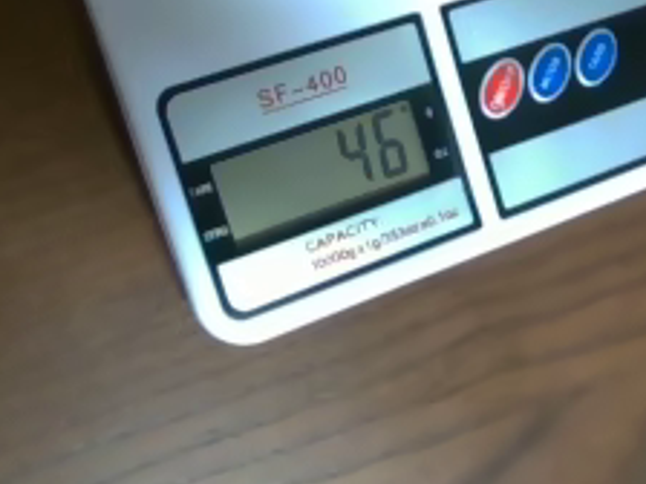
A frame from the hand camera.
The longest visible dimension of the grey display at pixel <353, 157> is 2.0 inches.
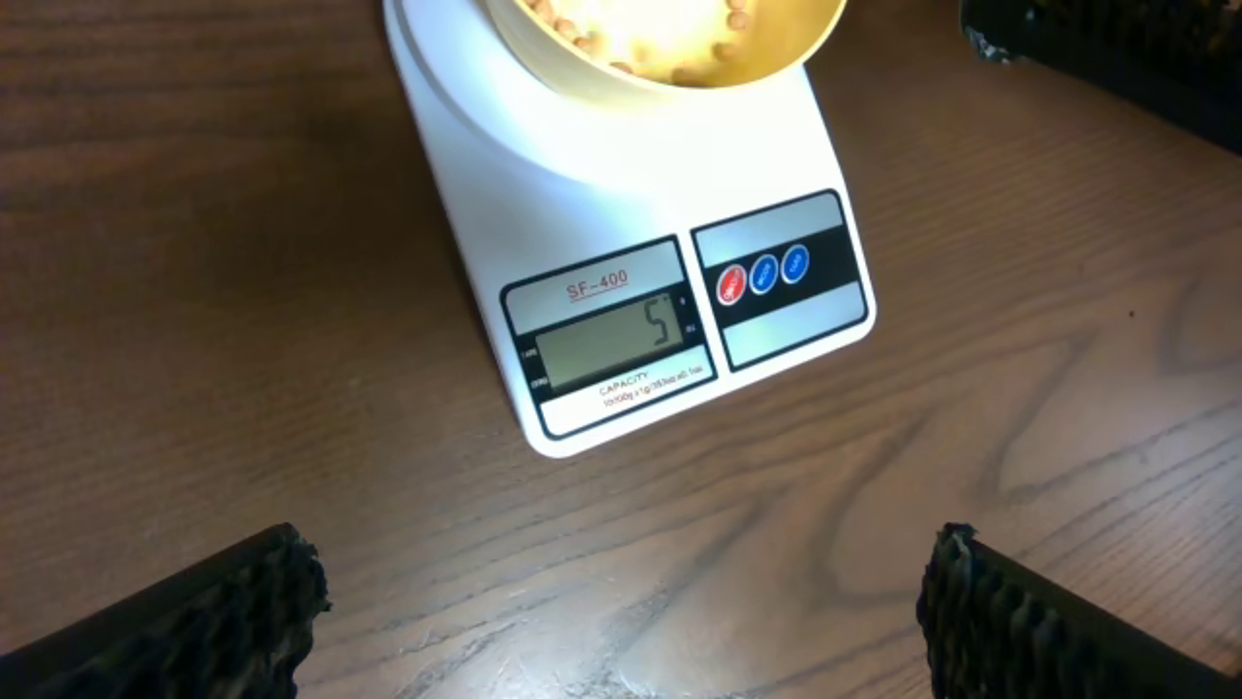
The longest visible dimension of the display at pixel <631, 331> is 2.0 inches.
